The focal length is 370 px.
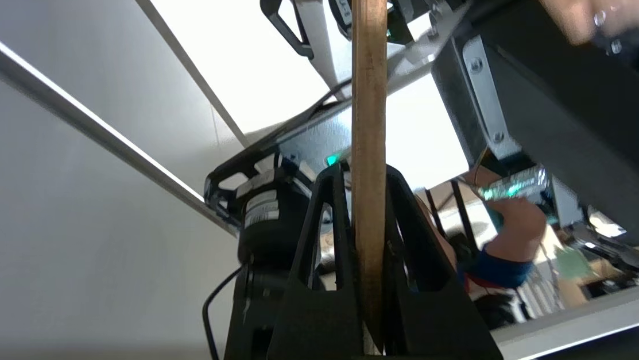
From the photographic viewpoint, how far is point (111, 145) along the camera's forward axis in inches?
17.08

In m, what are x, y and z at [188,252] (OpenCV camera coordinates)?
(-0.180, 0.100, 0.512)

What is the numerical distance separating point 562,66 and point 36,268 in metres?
0.397

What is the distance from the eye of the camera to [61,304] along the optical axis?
0.290 meters

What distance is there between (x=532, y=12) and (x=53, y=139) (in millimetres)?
418

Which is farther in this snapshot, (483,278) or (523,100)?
(483,278)

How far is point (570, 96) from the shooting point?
22.3 cm

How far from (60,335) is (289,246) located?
186 mm

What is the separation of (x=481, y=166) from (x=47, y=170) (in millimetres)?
420

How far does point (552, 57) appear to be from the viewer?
244mm

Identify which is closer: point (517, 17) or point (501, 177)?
point (517, 17)

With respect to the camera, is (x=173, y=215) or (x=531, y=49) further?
(x=173, y=215)

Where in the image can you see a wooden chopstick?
(368,126)

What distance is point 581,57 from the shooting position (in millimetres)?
231

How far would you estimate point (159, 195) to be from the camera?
0.496 m

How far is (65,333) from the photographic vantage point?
28.3cm

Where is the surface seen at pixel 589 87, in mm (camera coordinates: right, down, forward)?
(159, -54, 219)

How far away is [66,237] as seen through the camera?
32.0cm
